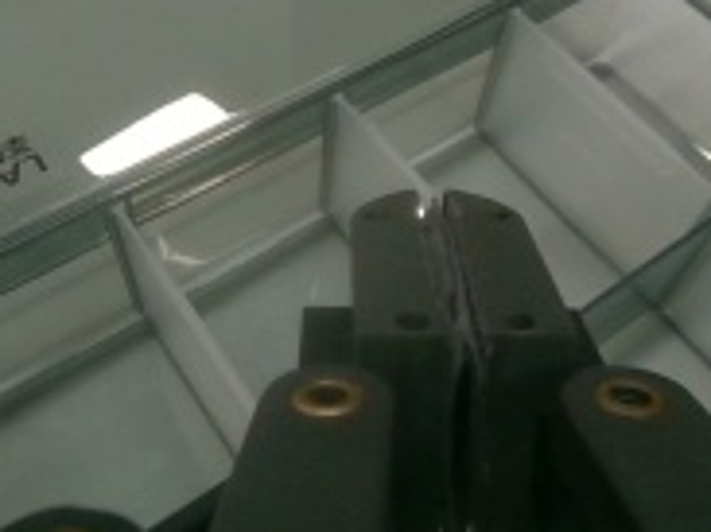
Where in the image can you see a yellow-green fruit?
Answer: Not found.
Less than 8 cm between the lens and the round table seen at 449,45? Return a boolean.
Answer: No round table in view.
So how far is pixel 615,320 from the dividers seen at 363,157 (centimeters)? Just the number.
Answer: 6.1
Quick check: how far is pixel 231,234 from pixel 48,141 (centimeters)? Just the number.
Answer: 5.2
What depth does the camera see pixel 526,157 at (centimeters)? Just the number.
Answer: 20.6
